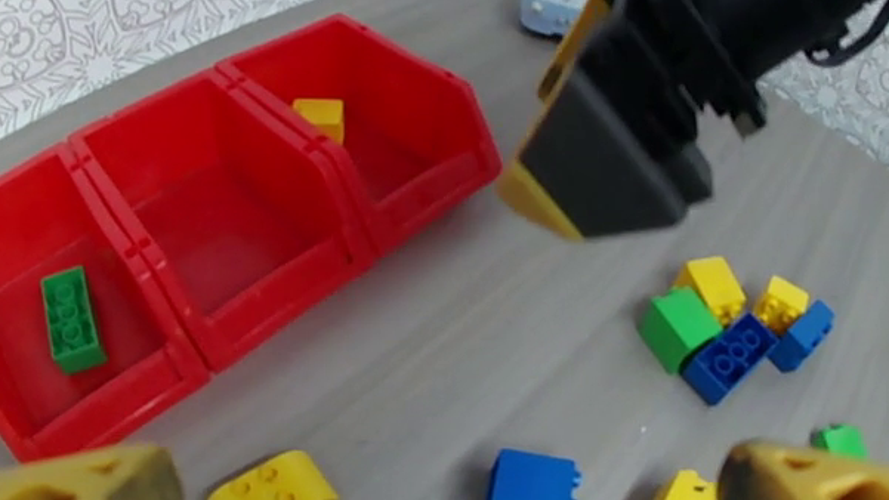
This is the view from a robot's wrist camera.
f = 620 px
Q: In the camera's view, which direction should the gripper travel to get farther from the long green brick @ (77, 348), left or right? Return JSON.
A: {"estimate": "right"}
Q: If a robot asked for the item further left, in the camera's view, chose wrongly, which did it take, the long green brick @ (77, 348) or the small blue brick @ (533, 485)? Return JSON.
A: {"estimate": "the small blue brick"}
